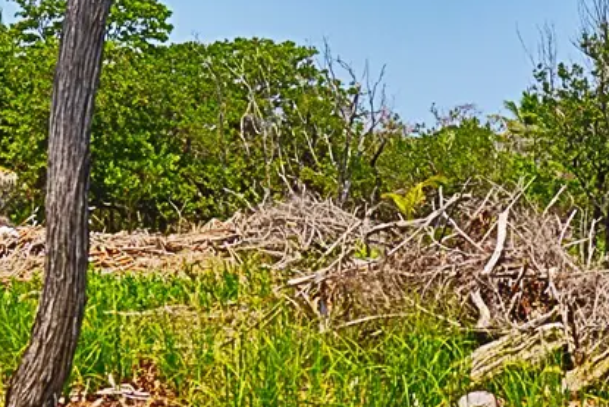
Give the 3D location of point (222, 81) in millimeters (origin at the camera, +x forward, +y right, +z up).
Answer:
(15968, -1296, 1930)

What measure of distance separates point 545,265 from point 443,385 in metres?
1.78

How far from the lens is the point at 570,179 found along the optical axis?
10523mm

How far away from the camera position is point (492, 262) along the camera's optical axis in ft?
21.4

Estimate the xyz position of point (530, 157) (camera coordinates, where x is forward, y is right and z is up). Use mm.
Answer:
(11699, 2683, 541)

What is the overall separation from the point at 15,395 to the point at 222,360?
223 cm

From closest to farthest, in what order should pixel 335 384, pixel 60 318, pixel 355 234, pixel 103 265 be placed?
pixel 60 318 → pixel 335 384 → pixel 355 234 → pixel 103 265

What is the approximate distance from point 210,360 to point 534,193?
261 inches

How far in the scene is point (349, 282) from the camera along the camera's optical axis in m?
6.76

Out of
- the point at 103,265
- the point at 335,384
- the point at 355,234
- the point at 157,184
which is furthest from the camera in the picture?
the point at 157,184

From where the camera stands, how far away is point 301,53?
15129mm

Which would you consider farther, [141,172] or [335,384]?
[141,172]

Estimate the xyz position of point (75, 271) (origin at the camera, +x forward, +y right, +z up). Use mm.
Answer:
(2972, -671, -199)

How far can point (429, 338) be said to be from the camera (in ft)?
19.0

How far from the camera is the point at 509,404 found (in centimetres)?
515

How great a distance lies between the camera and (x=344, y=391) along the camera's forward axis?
4852mm

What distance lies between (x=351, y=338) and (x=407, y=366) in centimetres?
98

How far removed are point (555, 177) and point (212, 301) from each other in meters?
4.71

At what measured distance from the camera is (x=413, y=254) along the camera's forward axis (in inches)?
268

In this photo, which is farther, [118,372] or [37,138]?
[37,138]

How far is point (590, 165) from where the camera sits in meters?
10.2

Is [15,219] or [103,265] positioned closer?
[103,265]

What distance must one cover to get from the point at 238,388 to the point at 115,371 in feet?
4.75
